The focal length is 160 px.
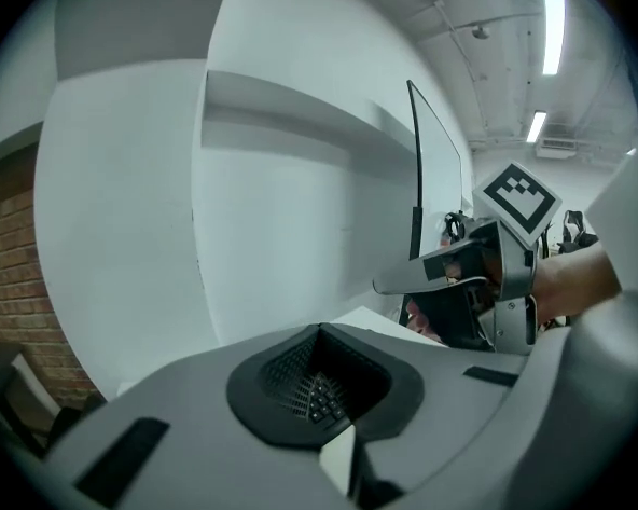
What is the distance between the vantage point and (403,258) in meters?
1.161

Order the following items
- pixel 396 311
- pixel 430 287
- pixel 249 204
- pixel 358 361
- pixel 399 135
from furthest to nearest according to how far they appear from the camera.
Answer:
pixel 396 311 > pixel 399 135 > pixel 249 204 > pixel 430 287 > pixel 358 361

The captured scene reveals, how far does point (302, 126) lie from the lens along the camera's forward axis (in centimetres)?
53.3

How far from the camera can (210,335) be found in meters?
0.320

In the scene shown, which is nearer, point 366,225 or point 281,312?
point 281,312

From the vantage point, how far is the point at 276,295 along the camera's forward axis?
0.626m

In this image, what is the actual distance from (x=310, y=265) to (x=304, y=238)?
0.401 feet

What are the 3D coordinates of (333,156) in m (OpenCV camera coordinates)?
(0.066, -0.431, 0.644)

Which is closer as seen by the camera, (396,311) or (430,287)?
(430,287)

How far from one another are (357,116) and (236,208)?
549 mm

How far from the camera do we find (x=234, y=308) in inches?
21.14

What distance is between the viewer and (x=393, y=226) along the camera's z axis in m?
1.002

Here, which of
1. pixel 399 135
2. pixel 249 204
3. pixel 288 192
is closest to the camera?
pixel 249 204

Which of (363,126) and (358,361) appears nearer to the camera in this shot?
(358,361)

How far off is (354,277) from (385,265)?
29.6 centimetres

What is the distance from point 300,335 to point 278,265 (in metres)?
0.531

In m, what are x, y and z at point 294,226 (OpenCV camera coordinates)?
(-0.093, -0.108, 0.613)

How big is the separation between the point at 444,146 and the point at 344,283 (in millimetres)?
1034

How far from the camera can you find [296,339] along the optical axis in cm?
9.0

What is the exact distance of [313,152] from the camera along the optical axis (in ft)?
1.925

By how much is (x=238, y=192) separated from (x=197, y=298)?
34.6 cm

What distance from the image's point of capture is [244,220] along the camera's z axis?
0.501m

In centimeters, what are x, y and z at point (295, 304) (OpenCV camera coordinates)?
(-10.0, 21.6, 68.7)
